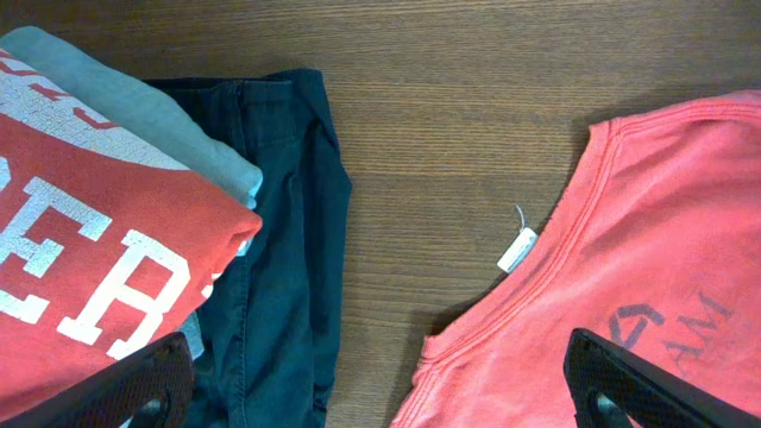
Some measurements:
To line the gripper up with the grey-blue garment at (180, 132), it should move 11 cm left and 2 cm up.
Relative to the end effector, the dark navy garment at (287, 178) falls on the left.
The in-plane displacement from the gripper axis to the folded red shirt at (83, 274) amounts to 13 cm left and 2 cm down.
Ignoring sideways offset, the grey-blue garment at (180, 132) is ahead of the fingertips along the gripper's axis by 14 cm.
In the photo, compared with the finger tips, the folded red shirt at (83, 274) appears higher.
